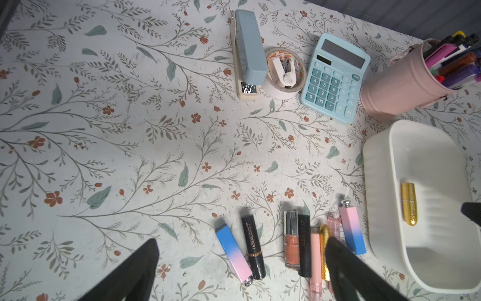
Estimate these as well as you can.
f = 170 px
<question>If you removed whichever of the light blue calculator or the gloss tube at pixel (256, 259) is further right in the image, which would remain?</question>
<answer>the gloss tube</answer>
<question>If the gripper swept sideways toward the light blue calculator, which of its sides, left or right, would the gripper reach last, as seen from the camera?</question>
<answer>right</answer>
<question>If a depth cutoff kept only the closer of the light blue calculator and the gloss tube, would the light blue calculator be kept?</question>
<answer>no</answer>
